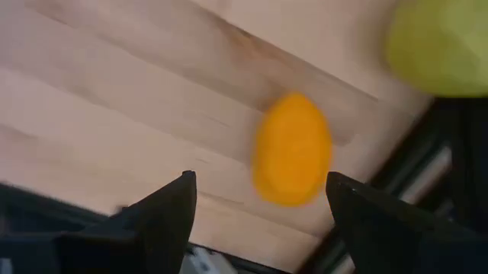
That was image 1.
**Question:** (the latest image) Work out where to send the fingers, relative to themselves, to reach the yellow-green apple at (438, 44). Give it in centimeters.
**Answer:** 8.1 to the right, 5.7 up and 2.7 forward

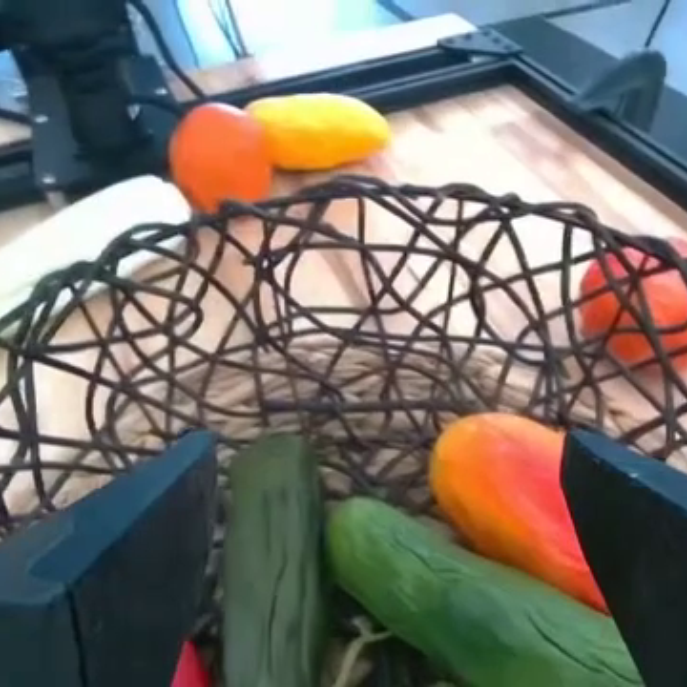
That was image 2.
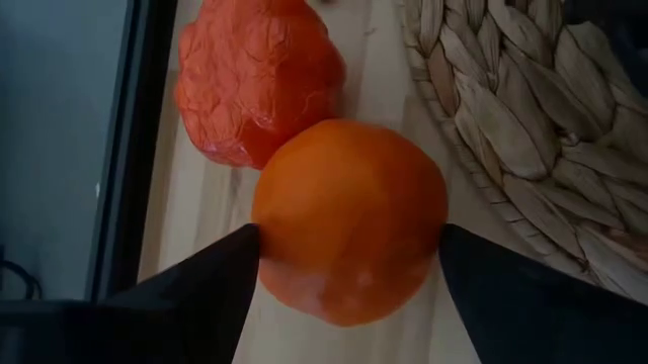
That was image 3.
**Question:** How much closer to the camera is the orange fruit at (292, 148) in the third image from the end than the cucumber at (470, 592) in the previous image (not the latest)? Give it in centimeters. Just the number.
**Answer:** 3.1

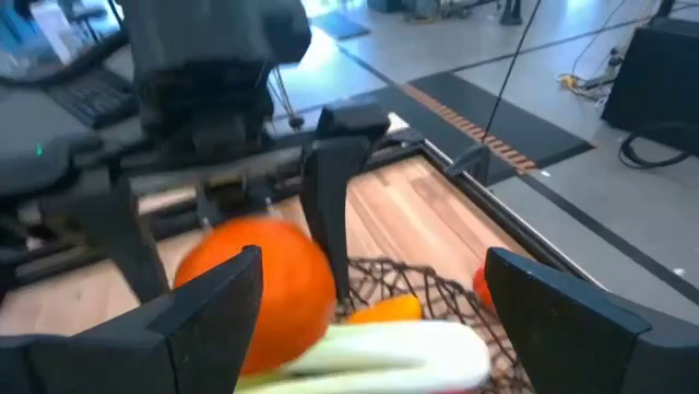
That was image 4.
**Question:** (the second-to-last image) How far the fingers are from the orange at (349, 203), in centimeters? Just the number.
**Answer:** 2.2

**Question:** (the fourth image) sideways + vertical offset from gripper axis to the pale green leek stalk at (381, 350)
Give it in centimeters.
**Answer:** 1.7 to the right and 15.6 down

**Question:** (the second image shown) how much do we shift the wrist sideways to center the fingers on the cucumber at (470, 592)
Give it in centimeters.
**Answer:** 2.8 to the right

